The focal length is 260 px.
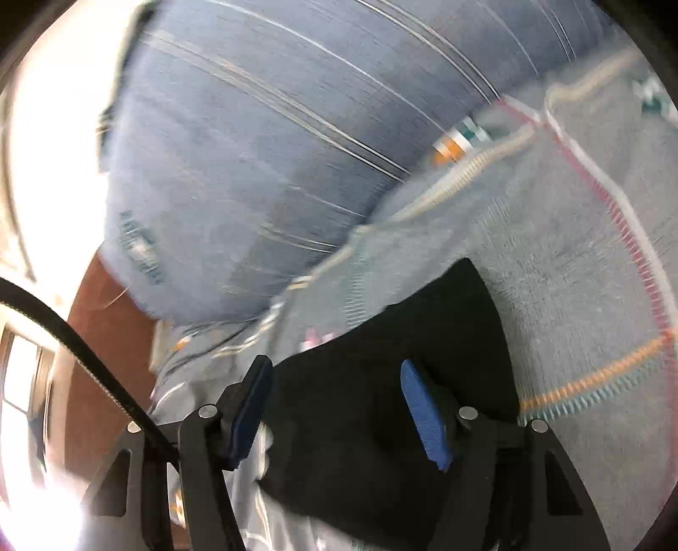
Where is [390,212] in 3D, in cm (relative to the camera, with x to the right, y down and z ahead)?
(5.6, -8.1, 25.3)

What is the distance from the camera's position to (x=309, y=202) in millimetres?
317

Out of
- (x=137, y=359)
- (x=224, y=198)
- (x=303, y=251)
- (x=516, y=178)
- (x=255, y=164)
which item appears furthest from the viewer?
(x=137, y=359)

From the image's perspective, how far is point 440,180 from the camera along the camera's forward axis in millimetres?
211

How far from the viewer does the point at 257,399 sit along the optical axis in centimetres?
9.3

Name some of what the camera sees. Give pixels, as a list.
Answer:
- brown headboard (106, 360)
- pants (381, 407)

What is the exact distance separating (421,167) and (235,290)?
36.1 centimetres

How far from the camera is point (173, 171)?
304 millimetres

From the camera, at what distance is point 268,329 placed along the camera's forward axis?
1.245 feet

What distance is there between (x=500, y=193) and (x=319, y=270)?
0.791ft

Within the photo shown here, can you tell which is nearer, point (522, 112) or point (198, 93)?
point (522, 112)

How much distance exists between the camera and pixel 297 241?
36.5 cm

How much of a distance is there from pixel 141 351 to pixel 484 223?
0.832 meters

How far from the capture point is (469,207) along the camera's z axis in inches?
6.68

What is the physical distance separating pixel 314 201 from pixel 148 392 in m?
0.678

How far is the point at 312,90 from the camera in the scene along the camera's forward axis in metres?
0.218

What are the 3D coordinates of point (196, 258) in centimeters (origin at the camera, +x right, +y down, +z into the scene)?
(-24.2, -5.9, 40.8)

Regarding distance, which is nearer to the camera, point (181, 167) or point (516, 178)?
point (516, 178)
